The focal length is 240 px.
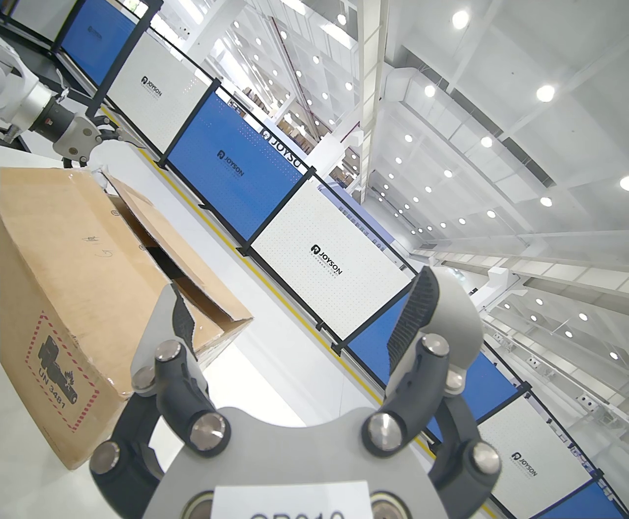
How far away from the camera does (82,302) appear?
0.710 ft

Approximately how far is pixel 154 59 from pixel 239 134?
1229mm

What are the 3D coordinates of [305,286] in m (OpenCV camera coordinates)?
(-0.012, 0.294, 2.573)

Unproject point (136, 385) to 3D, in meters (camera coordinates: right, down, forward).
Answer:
(-0.055, 0.040, 0.076)

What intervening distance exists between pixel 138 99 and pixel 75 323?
335.1cm

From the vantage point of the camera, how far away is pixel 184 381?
0.07 m

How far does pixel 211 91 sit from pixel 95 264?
9.496 feet

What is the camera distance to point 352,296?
247.4cm

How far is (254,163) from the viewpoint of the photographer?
250.0cm

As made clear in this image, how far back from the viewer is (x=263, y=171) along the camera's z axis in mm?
2495

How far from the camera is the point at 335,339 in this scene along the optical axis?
2.56 metres

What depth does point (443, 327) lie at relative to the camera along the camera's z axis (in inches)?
3.17

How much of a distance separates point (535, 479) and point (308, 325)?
2.92 m

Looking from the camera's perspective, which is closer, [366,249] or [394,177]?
[366,249]

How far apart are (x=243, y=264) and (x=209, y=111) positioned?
1727 millimetres

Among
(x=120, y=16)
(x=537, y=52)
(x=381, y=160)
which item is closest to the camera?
(x=120, y=16)

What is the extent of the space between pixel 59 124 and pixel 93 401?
1.295ft

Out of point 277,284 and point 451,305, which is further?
point 277,284

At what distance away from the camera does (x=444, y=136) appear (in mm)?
5467

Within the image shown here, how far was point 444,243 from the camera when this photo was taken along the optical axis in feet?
25.17

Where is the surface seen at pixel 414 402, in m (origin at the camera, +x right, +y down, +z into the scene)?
(0.029, 0.037, 0.062)

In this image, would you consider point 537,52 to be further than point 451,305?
Yes

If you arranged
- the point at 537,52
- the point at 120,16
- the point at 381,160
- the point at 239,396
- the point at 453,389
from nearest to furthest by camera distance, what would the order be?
the point at 453,389 → the point at 239,396 → the point at 120,16 → the point at 537,52 → the point at 381,160
